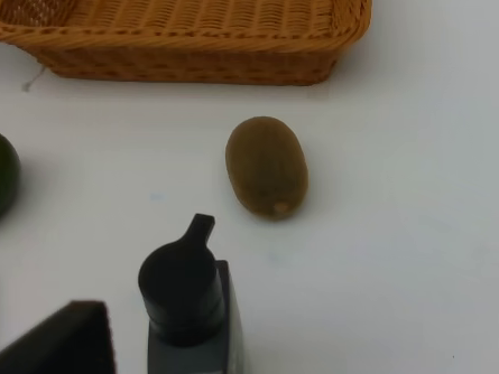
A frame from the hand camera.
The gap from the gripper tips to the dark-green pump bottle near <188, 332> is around seven inches.
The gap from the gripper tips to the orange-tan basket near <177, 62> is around eighteen inches.
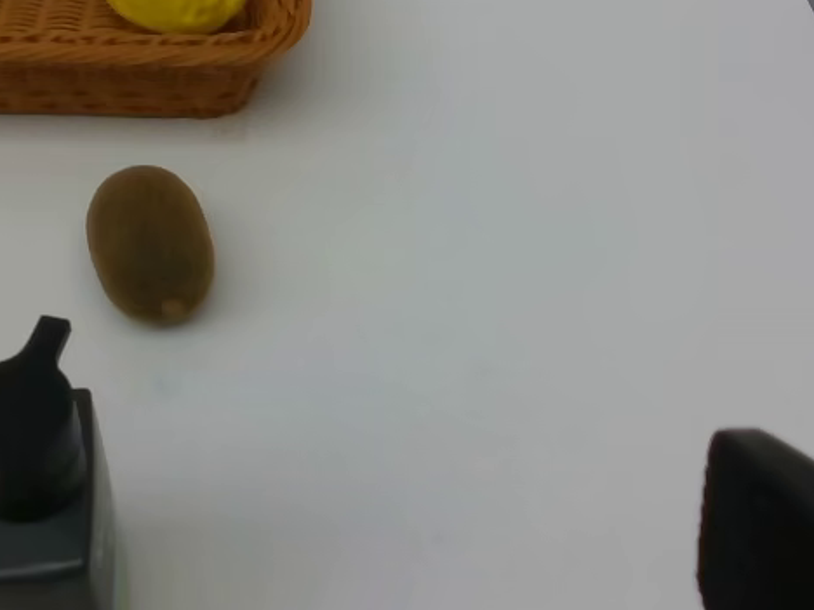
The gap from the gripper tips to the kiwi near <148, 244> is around thirteen inches.
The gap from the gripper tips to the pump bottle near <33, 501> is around seven inches.
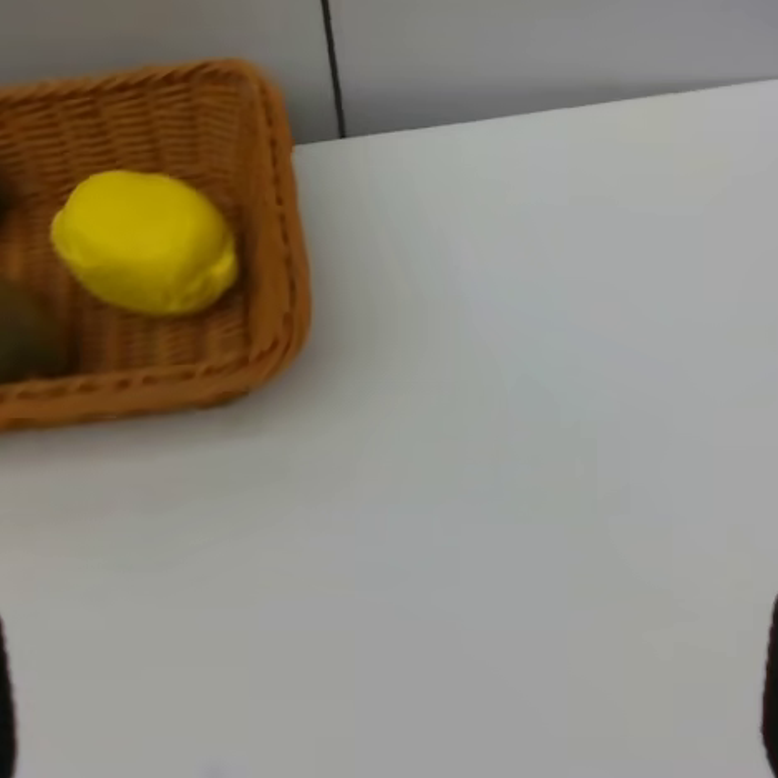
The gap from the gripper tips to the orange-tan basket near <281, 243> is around thirteen inches.
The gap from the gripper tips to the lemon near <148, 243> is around fourteen inches.
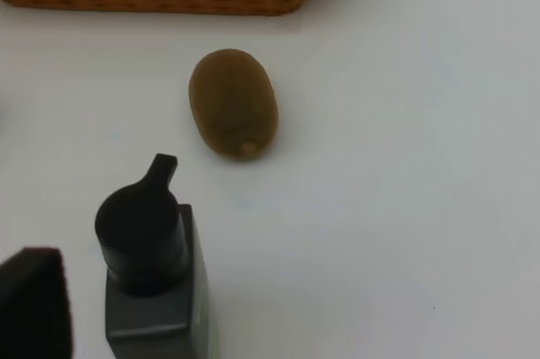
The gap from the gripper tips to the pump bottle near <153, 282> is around seven inches.
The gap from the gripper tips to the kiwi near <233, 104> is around thirteen inches.
